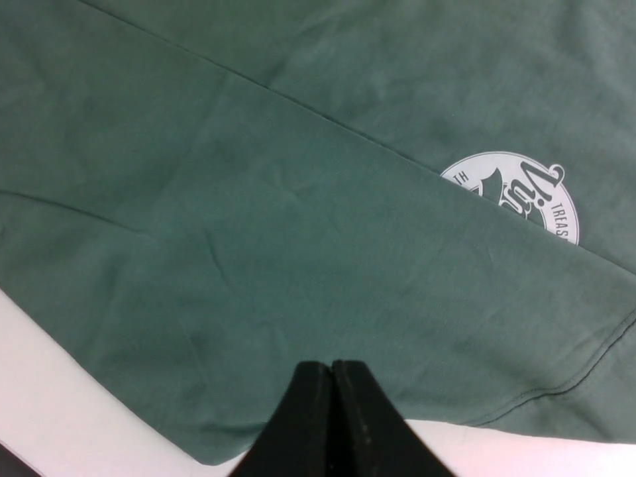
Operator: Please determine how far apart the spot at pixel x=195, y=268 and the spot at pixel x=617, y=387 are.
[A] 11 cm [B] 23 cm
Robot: [B]
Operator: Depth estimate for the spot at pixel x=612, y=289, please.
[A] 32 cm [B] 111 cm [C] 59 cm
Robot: [A]
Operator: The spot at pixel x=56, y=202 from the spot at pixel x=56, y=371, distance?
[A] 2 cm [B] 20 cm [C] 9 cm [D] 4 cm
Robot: [C]
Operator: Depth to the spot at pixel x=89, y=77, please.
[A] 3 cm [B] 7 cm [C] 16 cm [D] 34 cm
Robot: [D]
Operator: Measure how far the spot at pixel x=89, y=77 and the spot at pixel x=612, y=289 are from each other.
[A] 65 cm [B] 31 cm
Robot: [B]
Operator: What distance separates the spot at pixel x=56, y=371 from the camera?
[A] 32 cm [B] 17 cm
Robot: [A]
